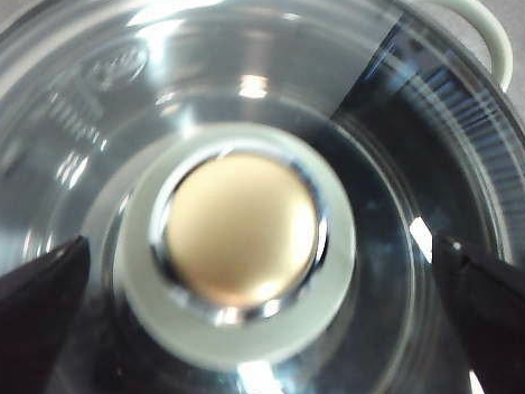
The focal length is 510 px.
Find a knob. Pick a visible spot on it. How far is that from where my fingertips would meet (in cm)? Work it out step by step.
Where the fingertips would meet: pixel (261, 249), depth ≈ 13.3 cm
Knob: pixel (243, 260), depth ≈ 12.5 cm
Ahead = object depth - fingertip depth = 12.5 - 13.3 = -0.8 cm
Right of the fingertips ≈ -0.4 cm
Down from the fingertips ≈ 0.1 cm
Distance = √(ahead² + right² + down²) = √((-0.8)² + (-0.4)² + 0.1²) = 0.9 cm
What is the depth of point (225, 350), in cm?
12.8
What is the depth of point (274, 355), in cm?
13.0
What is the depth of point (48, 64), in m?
0.198
